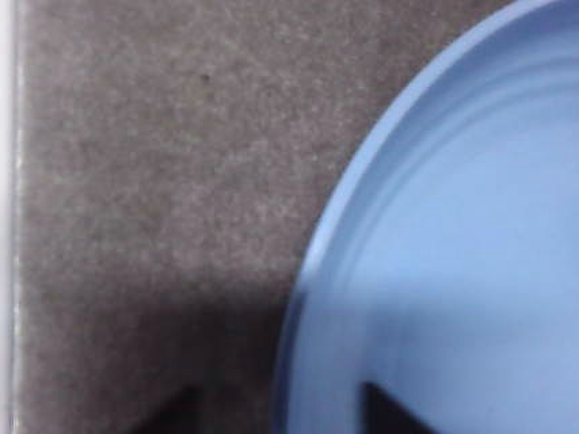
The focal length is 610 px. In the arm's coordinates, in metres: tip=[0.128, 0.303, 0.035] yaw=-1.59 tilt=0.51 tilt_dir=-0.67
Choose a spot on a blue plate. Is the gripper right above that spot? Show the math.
Blue plate: at (502, 266)
Spot straight below the gripper: (259, 390)
Error right in the picture ~ 0.057 m
Error up in the picture ~ 0.030 m
Picture right, in the arm's axes = (cos(yaw), sin(yaw)) = (cos(-1.59), sin(-1.59)) = (-0.019, -1.000)
Picture up, in the arm's axes = (-sin(yaw), cos(yaw)) = (1.000, -0.019)
Move = error right * picture right + error up * picture up = 0.057 * (-0.019, -1.000) + 0.030 * (1.000, -0.019) = (0.029, -0.058) m
New position = tip + move = (0.128, 0.303) + (0.029, -0.058) = (0.157, 0.245) m
Distance to move = sqrt(0.029**2 + (-0.058)**2) = 0.065 m
Lined up (within 0.02 m)? 0.065 >= 0.02, so no
